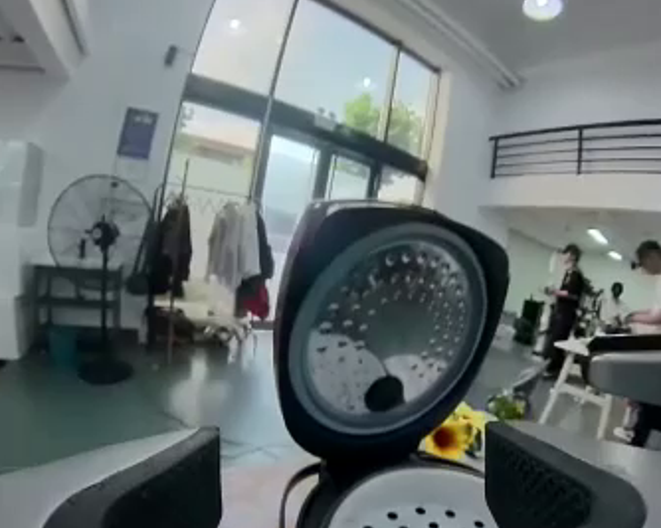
Please determine how far apart the spot at pixel (349, 242) and the spot at pixel (553, 111) are. I need it in cm.
Answer:
Approximately 562 cm
In this photo, does the spot at pixel (410, 66) lie less than 800 cm from the point the shot was taken from?
Answer:
Yes
The spot at pixel (349, 242) vs the spot at pixel (505, 216): is the first one farther from the camera?
Answer:
No
Say the depth of the spot at pixel (143, 343). I need it in cm.
Answer:
Approximately 251 cm
